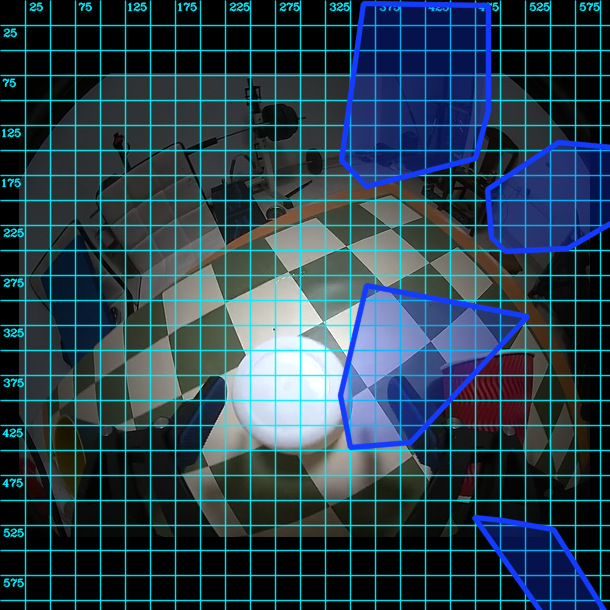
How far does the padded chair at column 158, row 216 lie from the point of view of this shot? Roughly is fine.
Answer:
63 cm
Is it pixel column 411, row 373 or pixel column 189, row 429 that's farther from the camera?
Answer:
Pixel column 411, row 373
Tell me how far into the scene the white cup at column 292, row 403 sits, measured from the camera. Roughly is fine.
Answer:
9 cm
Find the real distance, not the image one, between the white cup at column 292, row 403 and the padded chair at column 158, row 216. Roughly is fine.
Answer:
87 cm
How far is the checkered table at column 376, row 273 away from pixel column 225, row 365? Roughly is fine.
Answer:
19 cm
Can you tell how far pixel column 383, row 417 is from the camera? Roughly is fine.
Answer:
16 cm
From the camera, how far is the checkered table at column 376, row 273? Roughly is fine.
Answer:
23 cm
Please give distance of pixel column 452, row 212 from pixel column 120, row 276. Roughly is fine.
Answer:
283 cm
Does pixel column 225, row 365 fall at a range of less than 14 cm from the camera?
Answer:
No
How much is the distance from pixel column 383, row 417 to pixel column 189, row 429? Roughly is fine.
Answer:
15 cm
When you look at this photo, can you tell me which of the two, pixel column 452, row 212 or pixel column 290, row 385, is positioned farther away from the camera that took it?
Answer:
Pixel column 452, row 212
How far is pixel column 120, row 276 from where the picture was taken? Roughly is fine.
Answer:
129 cm
